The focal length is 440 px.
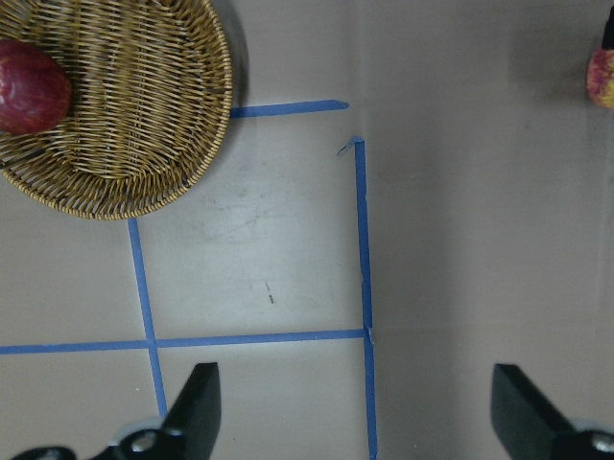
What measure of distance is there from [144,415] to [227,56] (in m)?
0.40

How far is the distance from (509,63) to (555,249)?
0.19 metres

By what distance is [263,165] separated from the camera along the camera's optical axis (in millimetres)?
435

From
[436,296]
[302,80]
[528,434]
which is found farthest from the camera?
[436,296]

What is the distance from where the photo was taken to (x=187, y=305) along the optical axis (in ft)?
1.54

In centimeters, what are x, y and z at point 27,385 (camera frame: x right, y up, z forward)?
(-31.6, -17.3, 49.7)

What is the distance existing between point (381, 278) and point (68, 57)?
1.203 feet

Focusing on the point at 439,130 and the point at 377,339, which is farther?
the point at 377,339

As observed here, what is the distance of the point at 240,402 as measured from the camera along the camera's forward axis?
0.49 metres

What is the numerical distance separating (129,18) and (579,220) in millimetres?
468

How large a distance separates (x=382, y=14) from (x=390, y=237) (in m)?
0.21

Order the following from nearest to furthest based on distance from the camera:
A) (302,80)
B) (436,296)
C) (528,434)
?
(528,434) → (302,80) → (436,296)

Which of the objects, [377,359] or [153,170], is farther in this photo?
[377,359]

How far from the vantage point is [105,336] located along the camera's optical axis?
1.577 feet

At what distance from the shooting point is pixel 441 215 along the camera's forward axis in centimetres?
44.0

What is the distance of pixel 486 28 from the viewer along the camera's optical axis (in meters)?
0.40

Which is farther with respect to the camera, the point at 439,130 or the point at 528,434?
the point at 439,130

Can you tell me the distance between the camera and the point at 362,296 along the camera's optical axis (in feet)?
1.51

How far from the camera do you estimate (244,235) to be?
45.1cm

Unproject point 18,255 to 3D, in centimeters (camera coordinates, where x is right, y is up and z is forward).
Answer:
(-30.4, -2.5, 46.3)

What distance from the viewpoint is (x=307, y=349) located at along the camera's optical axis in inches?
18.75

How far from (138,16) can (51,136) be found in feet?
0.46

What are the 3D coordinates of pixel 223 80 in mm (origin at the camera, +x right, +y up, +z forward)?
(-75, 131, 387)
